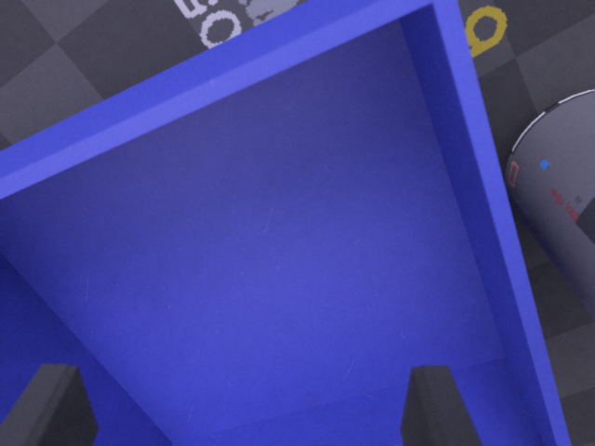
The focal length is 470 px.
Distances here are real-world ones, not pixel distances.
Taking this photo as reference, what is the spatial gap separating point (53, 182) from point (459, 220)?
0.615 ft

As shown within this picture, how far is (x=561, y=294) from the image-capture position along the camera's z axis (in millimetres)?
238

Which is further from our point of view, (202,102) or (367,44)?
(367,44)

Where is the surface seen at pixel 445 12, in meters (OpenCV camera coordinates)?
(0.031, -0.044, 0.098)

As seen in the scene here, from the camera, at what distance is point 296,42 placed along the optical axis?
0.102m

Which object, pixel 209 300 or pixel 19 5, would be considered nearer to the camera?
pixel 19 5

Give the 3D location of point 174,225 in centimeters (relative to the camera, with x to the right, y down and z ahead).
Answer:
(-5.9, 0.1, 22.4)

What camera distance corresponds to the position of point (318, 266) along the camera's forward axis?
0.762 feet

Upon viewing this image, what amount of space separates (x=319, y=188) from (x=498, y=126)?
7.9cm

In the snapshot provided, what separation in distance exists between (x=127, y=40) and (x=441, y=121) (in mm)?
124

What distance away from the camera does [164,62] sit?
0.189m

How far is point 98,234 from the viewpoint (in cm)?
22.9

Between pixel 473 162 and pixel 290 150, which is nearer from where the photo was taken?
pixel 473 162

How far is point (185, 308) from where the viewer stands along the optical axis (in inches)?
9.86

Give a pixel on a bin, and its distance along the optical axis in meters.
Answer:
[278,242], 0.226 meters

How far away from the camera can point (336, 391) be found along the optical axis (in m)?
0.278

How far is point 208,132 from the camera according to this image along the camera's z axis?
20.0 centimetres

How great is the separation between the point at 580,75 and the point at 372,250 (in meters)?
0.111
